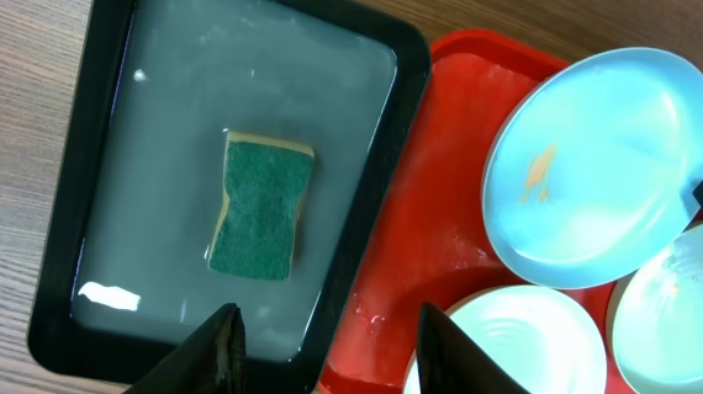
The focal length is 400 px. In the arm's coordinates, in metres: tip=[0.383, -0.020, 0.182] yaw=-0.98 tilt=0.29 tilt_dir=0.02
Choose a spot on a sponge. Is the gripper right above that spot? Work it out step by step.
Sponge: at (269, 164)
Spot straight below the gripper: (290, 181)
Offset right in the picture ≈ -0.012 m
Offset up in the picture ≈ 0.011 m
Picture right, in the arm's axes = (cos(yaw), sin(yaw)) = (cos(-0.98), sin(-0.98)) = (0.557, -0.830)
Picture up, in the arm's axes = (-sin(yaw), cos(yaw)) = (0.830, 0.557)
Move = offset right * picture right + offset up * picture up = -0.012 * (0.557, -0.830) + 0.011 * (0.830, 0.557) = (0.002, 0.016) m
Goal = tip + move = (0.383, -0.020) + (0.002, 0.016) = (0.385, -0.004) m
Length of the move = sqrt(0.002^2 + 0.016^2) = 0.016 m
Lined up (within 0.02 m)? 0.016 < 0.02, so yes
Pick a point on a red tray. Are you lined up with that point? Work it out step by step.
Red tray: at (431, 262)
Spot straight below the gripper: (290, 181)
Offset right in the picture ≈ 0.111 m
Offset up in the picture ≈ -0.075 m
Picture right, in the arm's axes = (cos(yaw), sin(yaw)) = (cos(-0.98), sin(-0.98)) = (0.557, -0.830)
Picture up, in the arm's axes = (-sin(yaw), cos(yaw)) = (0.830, 0.557)
Move = offset right * picture right + offset up * picture up = 0.111 * (0.557, -0.830) + (-0.075) * (0.830, 0.557) = (0.000, -0.134) m
Goal = tip + move = (0.383, -0.020) + (0.000, -0.134) = (0.383, -0.154) m
Length of the move = sqrt(0.000^2 + (-0.134)^2) = 0.134 m
Lined up (within 0.02 m)? 0.134 >= 0.02, so no
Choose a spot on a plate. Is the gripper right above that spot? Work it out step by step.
Plate: at (608, 144)
Spot straight below the gripper: (290, 181)
Offset right in the picture ≈ 0.246 m
Offset up in the picture ≈ 0.018 m
Picture right, in the arm's axes = (cos(yaw), sin(yaw)) = (cos(-0.98), sin(-0.98)) = (0.557, -0.830)
Picture up, in the arm's axes = (-sin(yaw), cos(yaw)) = (0.830, 0.557)
Move = offset right * picture right + offset up * picture up = 0.246 * (0.557, -0.830) + 0.018 * (0.830, 0.557) = (0.152, -0.194) m
Goal = tip + move = (0.383, -0.020) + (0.152, -0.194) = (0.535, -0.214) m
Length of the move = sqrt(0.152^2 + (-0.194)^2) = 0.246 m
Lined up (within 0.02 m)? 0.246 >= 0.02, so no
